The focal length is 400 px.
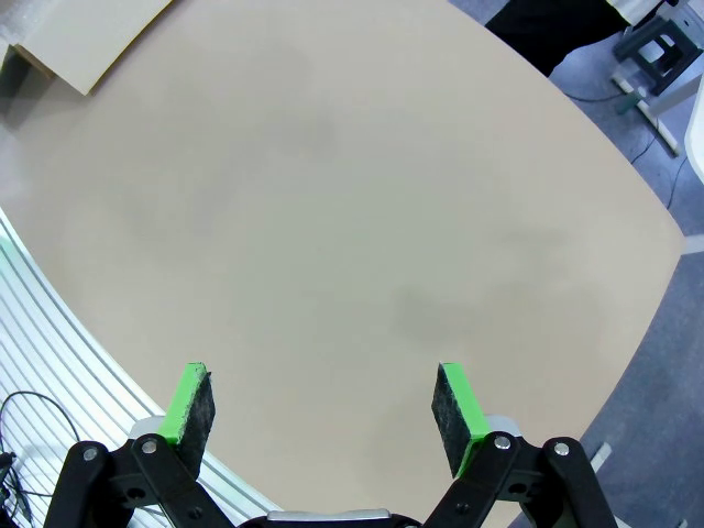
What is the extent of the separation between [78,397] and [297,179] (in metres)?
0.35

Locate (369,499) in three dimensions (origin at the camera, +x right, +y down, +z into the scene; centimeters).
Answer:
(1.8, 24.3, 37.8)

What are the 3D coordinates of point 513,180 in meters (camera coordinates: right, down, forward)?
(0.180, -0.102, 0.417)

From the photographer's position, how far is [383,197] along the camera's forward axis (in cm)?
40.4

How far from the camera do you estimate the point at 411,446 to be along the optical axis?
15.15 inches

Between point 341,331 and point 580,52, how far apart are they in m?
1.73

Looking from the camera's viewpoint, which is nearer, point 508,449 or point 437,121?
point 508,449

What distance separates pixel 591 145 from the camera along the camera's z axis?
431 millimetres

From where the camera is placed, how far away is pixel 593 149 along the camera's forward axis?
431 millimetres

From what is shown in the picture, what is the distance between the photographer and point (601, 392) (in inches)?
15.79

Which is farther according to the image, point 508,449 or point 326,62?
point 326,62

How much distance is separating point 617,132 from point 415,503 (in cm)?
164.8

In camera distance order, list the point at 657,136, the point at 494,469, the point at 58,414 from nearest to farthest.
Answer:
1. the point at 494,469
2. the point at 58,414
3. the point at 657,136

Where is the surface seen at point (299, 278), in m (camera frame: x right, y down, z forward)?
(-0.052, 0.007, 0.390)

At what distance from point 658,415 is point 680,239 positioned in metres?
1.20

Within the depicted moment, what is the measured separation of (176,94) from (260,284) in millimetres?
241

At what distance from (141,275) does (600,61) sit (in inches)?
75.14

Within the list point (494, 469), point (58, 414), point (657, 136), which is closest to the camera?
point (494, 469)

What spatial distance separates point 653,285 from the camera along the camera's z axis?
16.53 inches

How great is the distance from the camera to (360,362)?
38.9 cm

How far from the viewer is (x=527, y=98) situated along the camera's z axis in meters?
0.43

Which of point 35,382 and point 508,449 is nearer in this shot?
point 508,449

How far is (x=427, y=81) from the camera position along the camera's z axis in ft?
1.38
